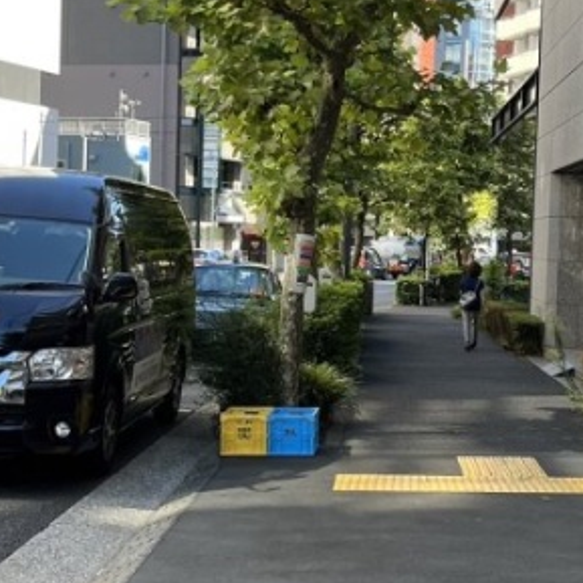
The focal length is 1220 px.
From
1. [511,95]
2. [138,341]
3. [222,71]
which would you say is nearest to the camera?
[138,341]

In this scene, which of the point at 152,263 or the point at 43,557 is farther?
the point at 152,263

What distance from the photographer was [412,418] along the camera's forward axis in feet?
41.6

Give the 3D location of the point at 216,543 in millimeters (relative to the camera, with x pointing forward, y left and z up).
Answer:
(7035, 422, -1444)

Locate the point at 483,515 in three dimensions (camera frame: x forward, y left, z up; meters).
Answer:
(7.81, -1.24, -1.45)

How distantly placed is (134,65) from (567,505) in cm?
6572

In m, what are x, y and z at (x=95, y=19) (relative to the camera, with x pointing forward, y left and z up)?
(72.41, 11.30, 15.85)

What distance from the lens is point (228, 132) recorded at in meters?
13.2

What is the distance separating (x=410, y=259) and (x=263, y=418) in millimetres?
64369

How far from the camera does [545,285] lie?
23150 millimetres

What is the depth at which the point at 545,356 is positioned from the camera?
2111cm

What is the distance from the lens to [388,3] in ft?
36.1

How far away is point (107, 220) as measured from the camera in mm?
9615

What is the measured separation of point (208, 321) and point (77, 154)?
168 feet

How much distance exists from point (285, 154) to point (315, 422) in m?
3.27

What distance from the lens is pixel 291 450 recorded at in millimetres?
10275

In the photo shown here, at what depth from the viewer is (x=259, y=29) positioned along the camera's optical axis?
11.2m

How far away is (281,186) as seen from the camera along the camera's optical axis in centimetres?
1177

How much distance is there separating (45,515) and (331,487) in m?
2.06

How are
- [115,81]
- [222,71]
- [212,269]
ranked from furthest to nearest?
1. [115,81]
2. [212,269]
3. [222,71]

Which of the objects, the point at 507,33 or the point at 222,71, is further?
the point at 507,33

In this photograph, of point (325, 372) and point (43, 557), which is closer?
point (43, 557)

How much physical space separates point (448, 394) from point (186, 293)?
4275mm
